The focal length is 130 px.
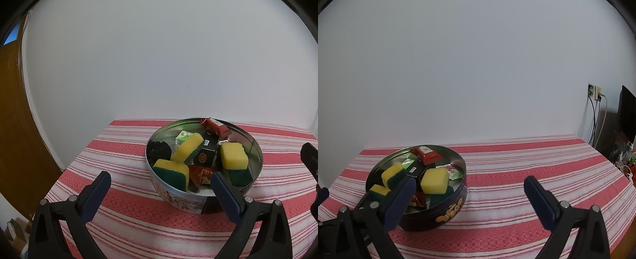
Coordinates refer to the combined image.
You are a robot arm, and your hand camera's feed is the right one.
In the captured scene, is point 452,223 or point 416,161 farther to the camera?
point 416,161

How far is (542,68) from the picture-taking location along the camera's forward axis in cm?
45.9

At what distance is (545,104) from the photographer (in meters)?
0.522

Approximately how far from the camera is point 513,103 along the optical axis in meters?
0.505

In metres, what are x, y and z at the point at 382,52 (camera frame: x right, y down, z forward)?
(-0.364, -0.321, 0.350)

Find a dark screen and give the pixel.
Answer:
[628,113]

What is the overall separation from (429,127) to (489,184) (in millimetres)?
328

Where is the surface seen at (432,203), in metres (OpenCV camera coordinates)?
(-0.088, 0.148, 0.221)

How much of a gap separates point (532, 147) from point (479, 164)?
228 mm

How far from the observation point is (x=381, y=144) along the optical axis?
1.632 ft

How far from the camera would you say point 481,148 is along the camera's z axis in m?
0.484

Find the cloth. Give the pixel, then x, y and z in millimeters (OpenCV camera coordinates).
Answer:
(537, 160), at (203, 99, 398)

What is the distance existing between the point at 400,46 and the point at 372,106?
0.281 m

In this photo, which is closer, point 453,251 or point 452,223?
point 453,251

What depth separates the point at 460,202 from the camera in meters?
0.235

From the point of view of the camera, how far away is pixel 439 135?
1.698 feet

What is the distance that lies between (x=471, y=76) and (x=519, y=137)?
0.327m

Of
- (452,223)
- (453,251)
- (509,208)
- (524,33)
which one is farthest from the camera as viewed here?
(524,33)

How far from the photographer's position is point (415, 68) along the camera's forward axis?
40.5 centimetres
